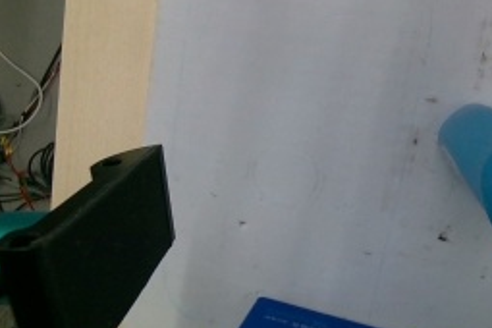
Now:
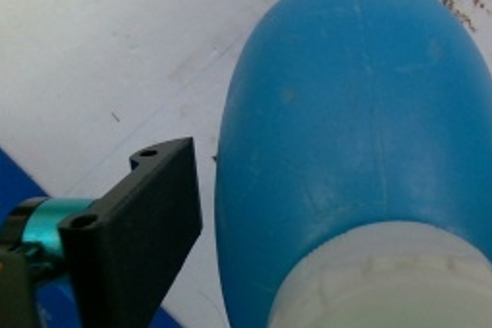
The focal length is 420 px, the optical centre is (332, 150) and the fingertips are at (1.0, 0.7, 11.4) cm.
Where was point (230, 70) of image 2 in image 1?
[412, 181]
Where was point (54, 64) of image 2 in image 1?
[318, 246]
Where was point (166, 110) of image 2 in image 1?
[393, 230]
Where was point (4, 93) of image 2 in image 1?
[303, 279]
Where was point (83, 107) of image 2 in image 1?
[347, 259]
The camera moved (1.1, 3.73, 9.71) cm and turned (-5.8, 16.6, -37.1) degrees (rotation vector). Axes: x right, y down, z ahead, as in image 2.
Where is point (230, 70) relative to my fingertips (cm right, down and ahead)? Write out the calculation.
Match in image 1: (412, 181)
Lens distortion: small
With the camera's turn undone = (412, 181) rotated by (5.8, -16.6, 37.1) degrees = (276, 144)
Parallax in y = 144 - 70 = 74 px
Pixels from centre = 144 - 150 = -6 px
Depth = (focal length × move down - pixels from centre × move ahead) / parallax = (420 × 3.73 - (-6) × 9.71) / 74 = (1566.6 - (-58.26)) / 74 = 1624.86 / 74 = 22.0 cm
Right of the camera = (x - centre x) × depth / focal length = (230 - 332) × 22.0 / 420 = -5.3 cm
Down from the camera = (y - centre y) × depth / focal length = (70 - 150) × 22.0 / 420 = -4.2 cm
From the fingertips = (right, down, depth) - fingertips = (-5.3, -4.2, 22.0) - (1.0, 0.7, 11.4) = (-6.3, -4.9, 10.6) cm
Between the fingers? no
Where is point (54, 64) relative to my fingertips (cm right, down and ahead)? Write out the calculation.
Match in image 1: (318, 246)
Lens distortion: small
With the camera's turn undone = (318, 246) rotated by (5.8, -16.6, 37.1) degrees = (155, 141)
Parallax in x = 155 - 54 = 101 px
Pixels from centre = 155 - 332 = -177 px
Depth = (focal length × move right - pixels from centre × move ahead) / parallax = (420 × 1.1 - (-177) × 9.71) / 101 = (462 - (-1718.67)) / 101 = 2180.67 / 101 = 21.6 cm
Right of the camera = (x - centre x) × depth / focal length = (54 - 332) × 21.6 / 420 = -14.3 cm
Down from the camera = (y - centre y) × depth / focal length = (64 - 150) × 21.6 / 420 = -4.4 cm
From the fingertips = (right, down, depth) - fingertips = (-14.3, -4.4, 21.6) - (1.0, 0.7, 11.4) = (-15.3, -5.1, 10.2) cm
Between the fingers? no
